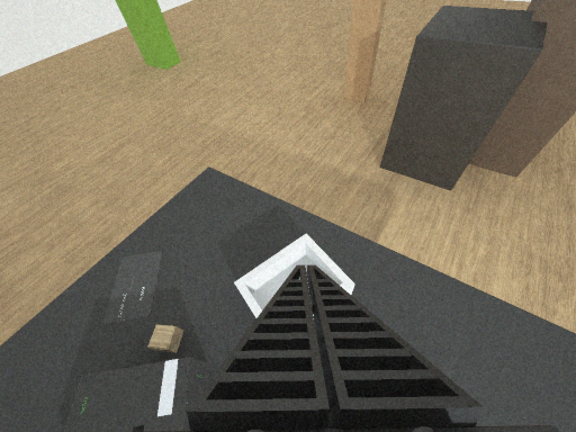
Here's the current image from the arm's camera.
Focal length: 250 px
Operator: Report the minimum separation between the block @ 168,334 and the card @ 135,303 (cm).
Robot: 2.8
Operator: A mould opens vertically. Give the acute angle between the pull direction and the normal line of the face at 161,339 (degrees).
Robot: 0
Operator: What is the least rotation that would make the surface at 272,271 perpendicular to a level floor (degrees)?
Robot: 3
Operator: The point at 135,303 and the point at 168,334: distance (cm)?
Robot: 7.6
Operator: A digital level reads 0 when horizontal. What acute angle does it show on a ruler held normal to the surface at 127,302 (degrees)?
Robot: 90
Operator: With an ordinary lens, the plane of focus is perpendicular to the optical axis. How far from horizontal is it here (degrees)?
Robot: 37
